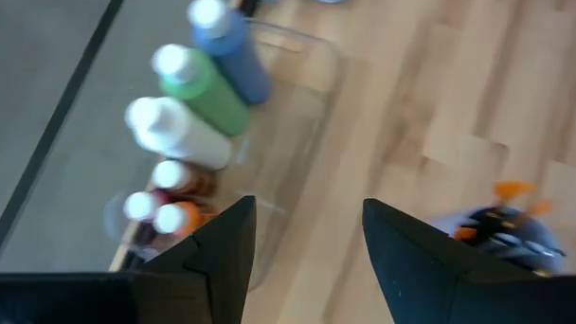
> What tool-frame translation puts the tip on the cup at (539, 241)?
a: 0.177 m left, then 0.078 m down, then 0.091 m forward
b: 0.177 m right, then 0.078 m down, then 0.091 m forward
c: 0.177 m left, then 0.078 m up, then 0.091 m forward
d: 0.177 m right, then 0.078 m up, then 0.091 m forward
b: 0.177 m right, then 0.078 m down, then 0.091 m forward
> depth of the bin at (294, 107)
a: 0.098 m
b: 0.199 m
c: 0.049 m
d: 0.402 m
d: 0.402 m
